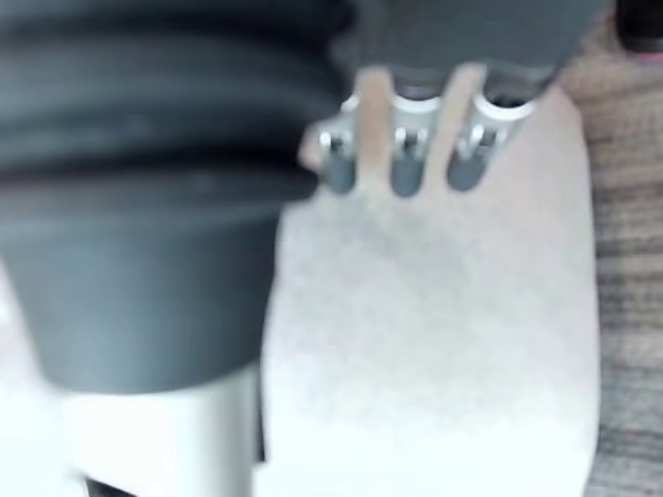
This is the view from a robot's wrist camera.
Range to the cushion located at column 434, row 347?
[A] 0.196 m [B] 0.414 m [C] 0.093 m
[A] 0.196 m
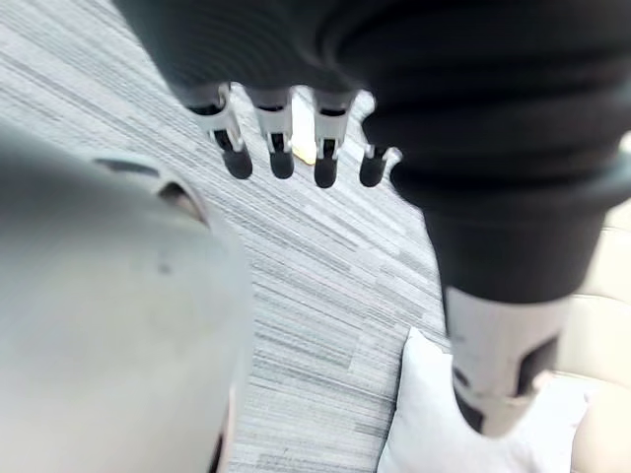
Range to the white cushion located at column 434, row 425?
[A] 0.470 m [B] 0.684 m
[B] 0.684 m
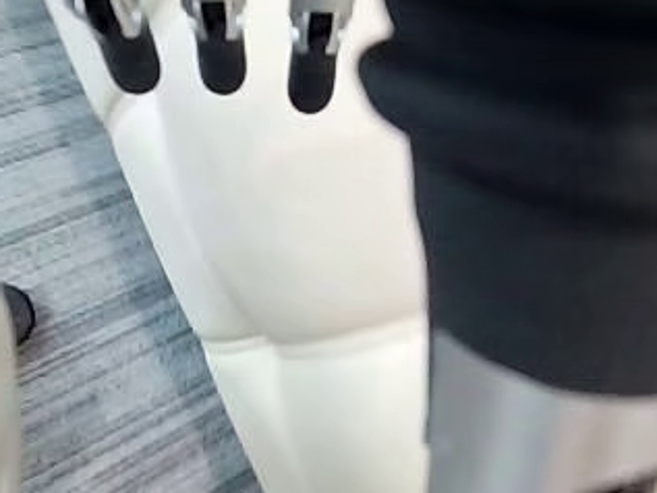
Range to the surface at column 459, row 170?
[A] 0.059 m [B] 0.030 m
[A] 0.059 m
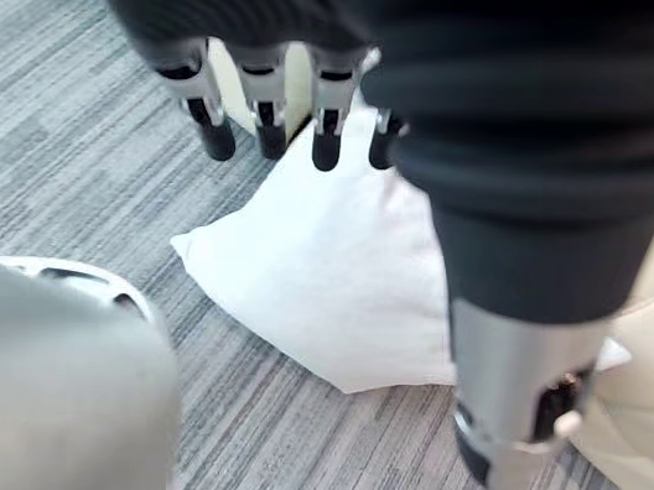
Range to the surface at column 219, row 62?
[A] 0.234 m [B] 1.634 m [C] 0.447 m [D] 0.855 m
[C] 0.447 m
